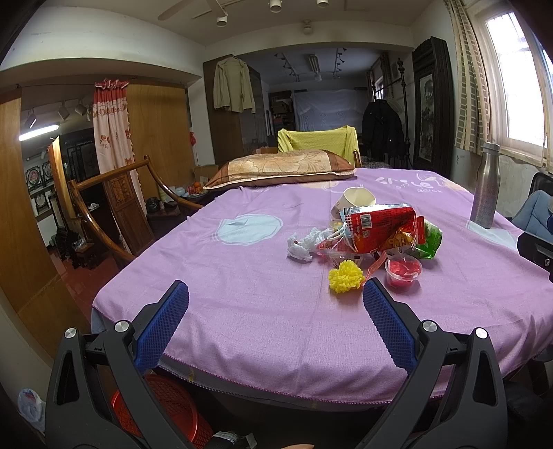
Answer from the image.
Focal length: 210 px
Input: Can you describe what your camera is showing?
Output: My open gripper is facing a table with a light purple cloth, holding a small pile of items including a shiny red package and a fluffy yellow object, in a cluttered room with a wooden chair and a bright window.
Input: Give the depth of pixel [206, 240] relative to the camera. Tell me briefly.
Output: About 46.9 cm.
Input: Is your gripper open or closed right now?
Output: Open
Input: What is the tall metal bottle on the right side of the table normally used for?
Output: Holding drinks
